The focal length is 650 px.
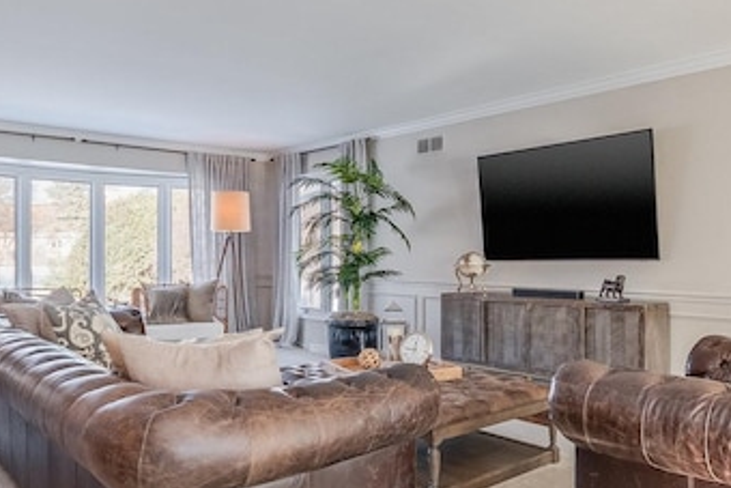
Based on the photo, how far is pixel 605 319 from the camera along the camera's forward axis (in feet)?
13.9

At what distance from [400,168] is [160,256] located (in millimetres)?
3000

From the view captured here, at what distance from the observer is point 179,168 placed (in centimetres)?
742

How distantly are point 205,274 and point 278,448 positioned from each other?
5967mm

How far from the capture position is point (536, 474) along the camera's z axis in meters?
3.13

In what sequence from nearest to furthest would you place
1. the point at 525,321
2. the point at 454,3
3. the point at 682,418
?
the point at 682,418, the point at 454,3, the point at 525,321

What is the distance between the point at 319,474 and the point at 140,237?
5.97 m

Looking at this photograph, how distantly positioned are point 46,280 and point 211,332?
6.03 ft

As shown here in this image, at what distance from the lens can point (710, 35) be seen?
3.68m

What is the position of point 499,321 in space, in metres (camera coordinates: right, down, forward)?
(1.04, 0.59, 4.91)

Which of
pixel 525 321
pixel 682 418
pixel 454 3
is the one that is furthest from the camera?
pixel 525 321

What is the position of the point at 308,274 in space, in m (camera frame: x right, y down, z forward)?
(-0.63, 0.34, 7.41)

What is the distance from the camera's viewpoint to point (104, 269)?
7067mm

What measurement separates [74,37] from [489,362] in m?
3.55

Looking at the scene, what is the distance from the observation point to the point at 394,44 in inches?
154

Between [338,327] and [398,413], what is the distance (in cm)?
406

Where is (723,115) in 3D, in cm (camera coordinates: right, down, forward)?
(230, -83, 403)

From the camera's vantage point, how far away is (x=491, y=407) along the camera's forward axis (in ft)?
9.47

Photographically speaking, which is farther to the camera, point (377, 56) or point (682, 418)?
point (377, 56)

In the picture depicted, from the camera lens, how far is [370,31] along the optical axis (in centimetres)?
367

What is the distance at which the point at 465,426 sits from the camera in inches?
109

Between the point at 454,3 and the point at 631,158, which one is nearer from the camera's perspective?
the point at 454,3

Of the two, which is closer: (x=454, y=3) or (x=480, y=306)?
(x=454, y=3)
